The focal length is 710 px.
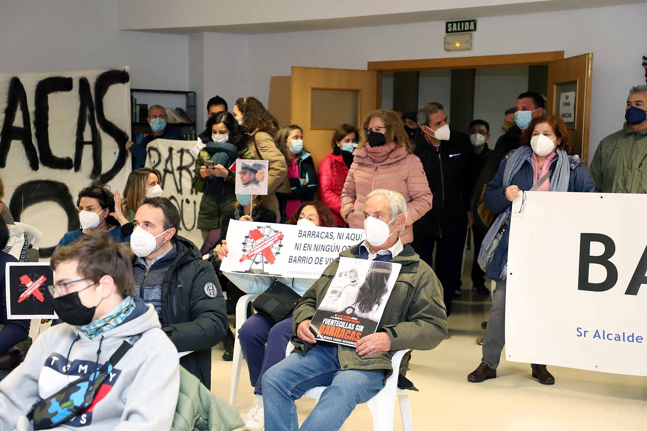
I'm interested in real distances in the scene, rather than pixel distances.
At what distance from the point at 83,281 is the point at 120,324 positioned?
6.4 inches

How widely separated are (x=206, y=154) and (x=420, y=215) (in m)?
1.89

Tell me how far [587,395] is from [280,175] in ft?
8.86

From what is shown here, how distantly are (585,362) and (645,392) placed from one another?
0.55 metres

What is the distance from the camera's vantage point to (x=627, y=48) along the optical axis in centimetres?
563

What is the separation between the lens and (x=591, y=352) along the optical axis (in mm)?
3869

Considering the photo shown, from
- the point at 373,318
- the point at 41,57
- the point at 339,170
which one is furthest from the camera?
the point at 41,57

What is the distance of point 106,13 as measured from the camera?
771cm

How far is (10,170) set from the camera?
6.80 m

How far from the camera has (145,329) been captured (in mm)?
2047

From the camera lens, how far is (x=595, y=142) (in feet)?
19.0

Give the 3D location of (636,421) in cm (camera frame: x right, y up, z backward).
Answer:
(161, -106, -366)

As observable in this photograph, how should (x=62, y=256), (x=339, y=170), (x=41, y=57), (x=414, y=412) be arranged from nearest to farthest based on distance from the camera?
1. (x=62, y=256)
2. (x=414, y=412)
3. (x=339, y=170)
4. (x=41, y=57)

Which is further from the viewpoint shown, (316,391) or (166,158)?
(166,158)

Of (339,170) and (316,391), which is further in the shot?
(339,170)

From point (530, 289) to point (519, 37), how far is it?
295 cm

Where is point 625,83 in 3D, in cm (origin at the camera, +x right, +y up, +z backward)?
(240, 105, -566)

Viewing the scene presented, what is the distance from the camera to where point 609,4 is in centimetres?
568

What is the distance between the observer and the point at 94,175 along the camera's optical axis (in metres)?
7.00

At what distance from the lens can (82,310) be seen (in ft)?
6.62

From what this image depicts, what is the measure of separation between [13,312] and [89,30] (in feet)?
17.6

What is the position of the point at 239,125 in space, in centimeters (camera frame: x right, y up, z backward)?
(-66, 72, -564)
